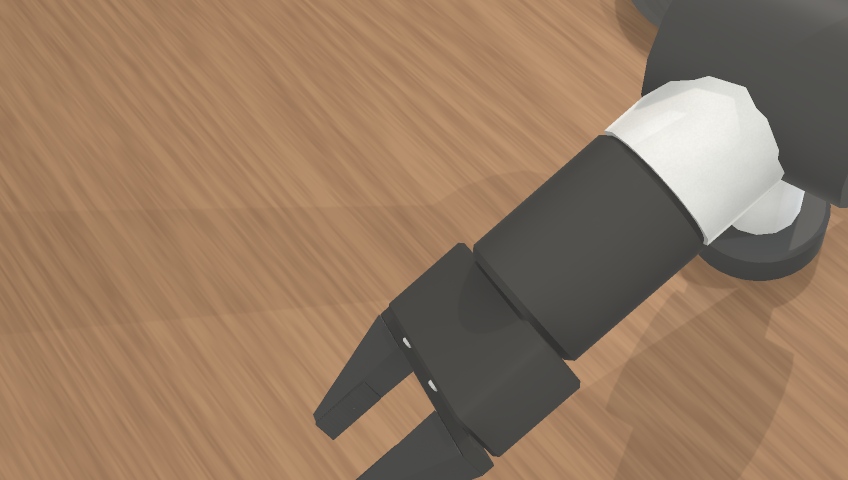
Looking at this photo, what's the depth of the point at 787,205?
Roughly 80.3 cm.

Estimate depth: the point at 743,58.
Roughly 41.6 cm.

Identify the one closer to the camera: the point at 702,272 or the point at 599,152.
The point at 599,152.

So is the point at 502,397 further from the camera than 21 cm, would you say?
Yes.

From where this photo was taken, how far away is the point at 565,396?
Roughly 41.9 cm.

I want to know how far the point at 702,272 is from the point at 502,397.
Roughly 48.8 cm.

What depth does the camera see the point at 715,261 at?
Roughly 84.8 cm.

